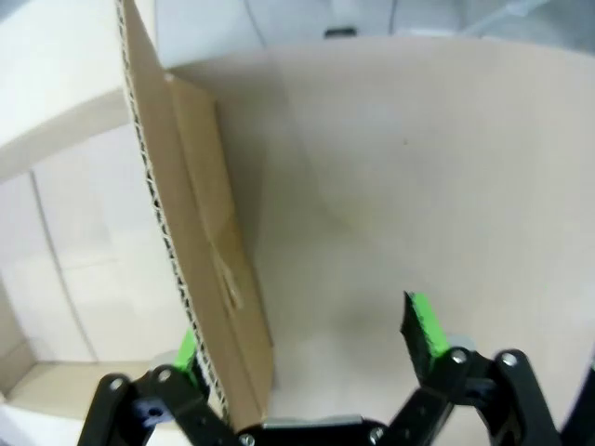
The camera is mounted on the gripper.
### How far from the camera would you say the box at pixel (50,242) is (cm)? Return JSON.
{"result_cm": 30.7}

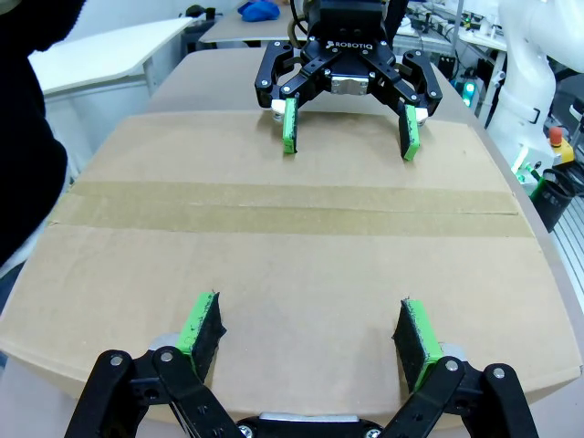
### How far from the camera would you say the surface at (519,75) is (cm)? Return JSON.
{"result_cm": 47.1}

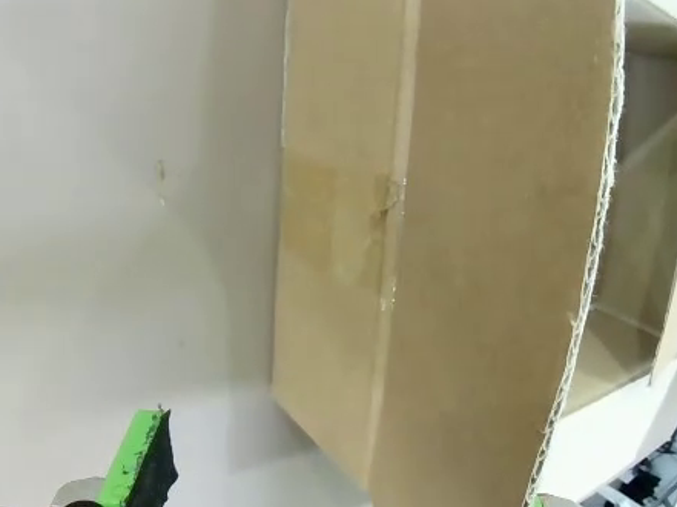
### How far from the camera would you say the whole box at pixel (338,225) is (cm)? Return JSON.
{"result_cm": 24.3}

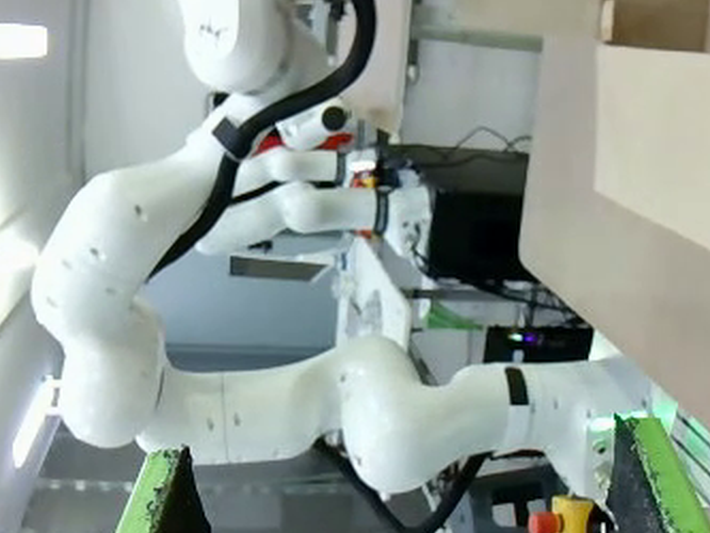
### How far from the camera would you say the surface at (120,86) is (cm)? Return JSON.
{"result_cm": 521.6}

